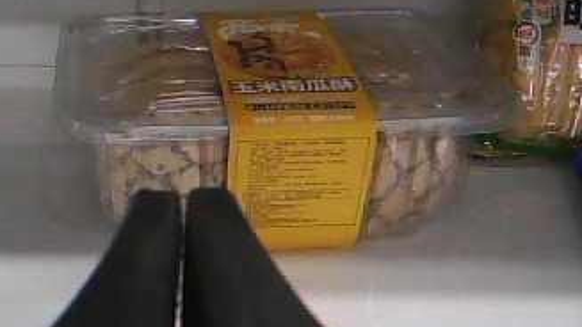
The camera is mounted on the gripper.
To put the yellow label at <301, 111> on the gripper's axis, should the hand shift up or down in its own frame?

down

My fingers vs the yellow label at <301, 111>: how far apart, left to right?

right by 6.1cm

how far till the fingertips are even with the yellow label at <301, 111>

28.9cm

